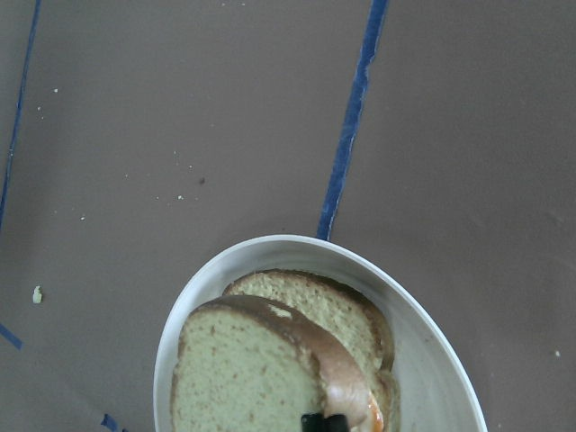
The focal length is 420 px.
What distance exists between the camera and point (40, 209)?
424 mm

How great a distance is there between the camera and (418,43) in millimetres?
221

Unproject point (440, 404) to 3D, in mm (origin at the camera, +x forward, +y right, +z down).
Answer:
(198, 72, 91)

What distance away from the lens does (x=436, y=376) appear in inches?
7.77

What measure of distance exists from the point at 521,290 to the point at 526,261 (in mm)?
13

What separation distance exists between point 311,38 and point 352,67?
1.45 inches

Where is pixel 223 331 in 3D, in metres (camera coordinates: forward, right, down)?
(0.162, -0.026, 0.046)

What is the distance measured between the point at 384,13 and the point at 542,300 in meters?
0.168

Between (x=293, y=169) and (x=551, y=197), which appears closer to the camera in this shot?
(x=551, y=197)

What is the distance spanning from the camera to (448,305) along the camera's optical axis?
20.6cm

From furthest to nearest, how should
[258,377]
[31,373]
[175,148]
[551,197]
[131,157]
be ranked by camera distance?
1. [31,373]
2. [131,157]
3. [175,148]
4. [551,197]
5. [258,377]

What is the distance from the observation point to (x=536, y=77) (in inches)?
7.48

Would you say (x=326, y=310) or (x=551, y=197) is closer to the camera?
(x=551, y=197)

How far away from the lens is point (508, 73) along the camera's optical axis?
0.196 m

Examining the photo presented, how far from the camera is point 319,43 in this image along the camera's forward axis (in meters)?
0.254

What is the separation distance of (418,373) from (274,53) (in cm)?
20.9

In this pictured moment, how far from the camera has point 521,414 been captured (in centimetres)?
18.6
